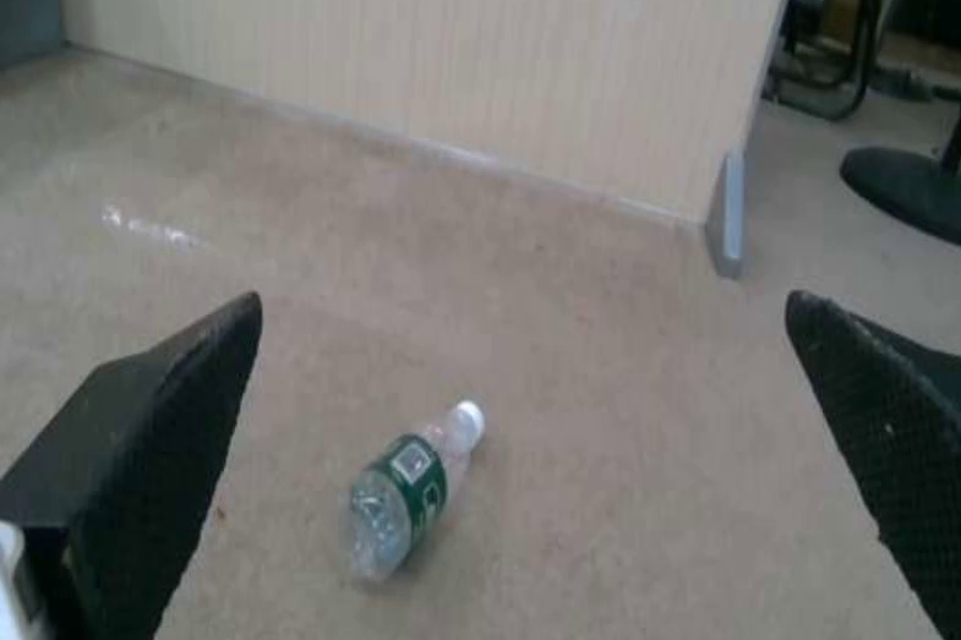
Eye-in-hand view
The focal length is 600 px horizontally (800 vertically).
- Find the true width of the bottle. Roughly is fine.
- 0.06 m.
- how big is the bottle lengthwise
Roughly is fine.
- 0.16 m.
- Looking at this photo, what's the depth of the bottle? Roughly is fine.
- 0.44 m.
